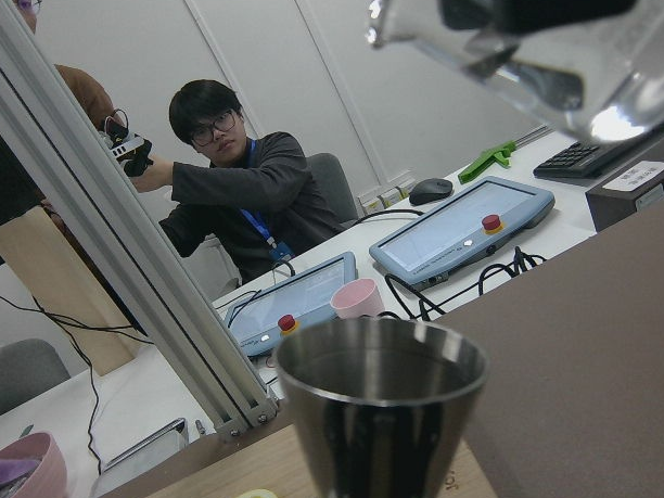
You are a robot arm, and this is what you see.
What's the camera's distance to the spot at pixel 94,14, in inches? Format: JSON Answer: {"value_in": 80.6}
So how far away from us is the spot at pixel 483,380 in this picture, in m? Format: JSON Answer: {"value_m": 0.200}
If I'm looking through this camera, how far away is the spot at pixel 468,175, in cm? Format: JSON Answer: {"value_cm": 114.4}
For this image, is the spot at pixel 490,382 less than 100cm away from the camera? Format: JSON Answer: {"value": true}
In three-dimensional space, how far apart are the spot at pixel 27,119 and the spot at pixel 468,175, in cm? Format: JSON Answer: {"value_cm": 92.3}
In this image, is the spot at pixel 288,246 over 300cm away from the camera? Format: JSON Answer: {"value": false}
